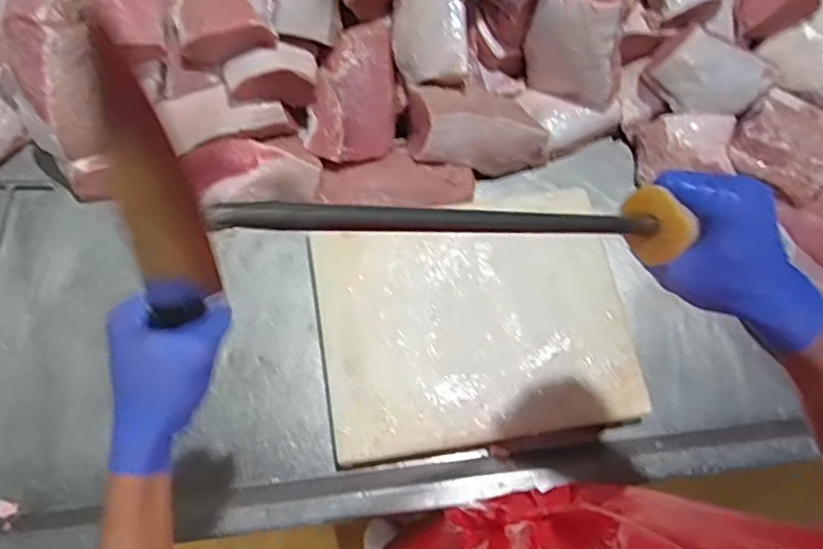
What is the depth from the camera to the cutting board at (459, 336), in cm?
76.5
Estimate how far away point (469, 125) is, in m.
0.803
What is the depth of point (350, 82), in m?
0.801
